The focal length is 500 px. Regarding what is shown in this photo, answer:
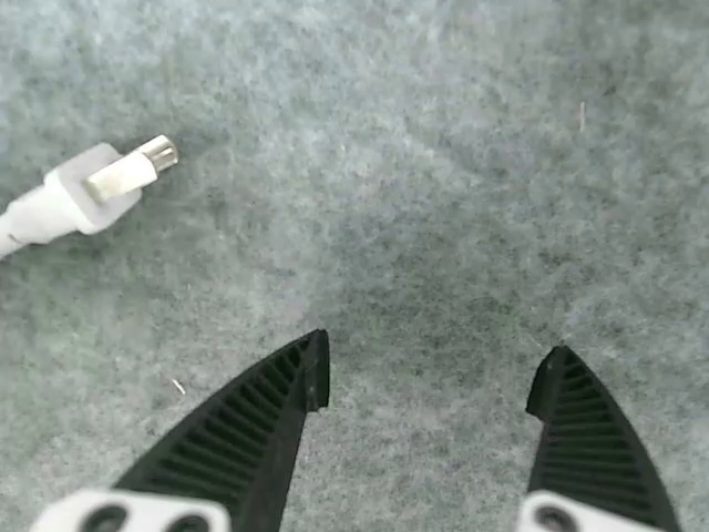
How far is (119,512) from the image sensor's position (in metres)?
0.07

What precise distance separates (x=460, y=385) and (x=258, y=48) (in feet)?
0.32

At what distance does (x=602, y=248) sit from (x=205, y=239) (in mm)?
101

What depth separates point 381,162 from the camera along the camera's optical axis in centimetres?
12.3

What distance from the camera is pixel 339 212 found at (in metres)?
0.12

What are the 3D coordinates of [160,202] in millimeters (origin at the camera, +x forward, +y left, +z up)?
(123, 50, 16)

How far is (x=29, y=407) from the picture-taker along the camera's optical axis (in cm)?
13.2

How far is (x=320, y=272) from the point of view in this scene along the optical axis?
0.419 ft

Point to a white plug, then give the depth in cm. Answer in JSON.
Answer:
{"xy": [105, 183], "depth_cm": 10.8}

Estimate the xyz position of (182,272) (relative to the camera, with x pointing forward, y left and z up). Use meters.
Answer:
(0.126, 0.046, -0.001)

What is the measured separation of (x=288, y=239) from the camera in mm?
126

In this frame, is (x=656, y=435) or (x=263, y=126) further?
(x=656, y=435)

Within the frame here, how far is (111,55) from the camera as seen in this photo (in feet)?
0.38

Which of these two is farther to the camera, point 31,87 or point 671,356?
point 671,356

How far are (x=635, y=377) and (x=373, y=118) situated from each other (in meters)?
0.10

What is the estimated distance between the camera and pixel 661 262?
5.14 inches

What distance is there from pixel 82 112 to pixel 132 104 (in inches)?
0.47
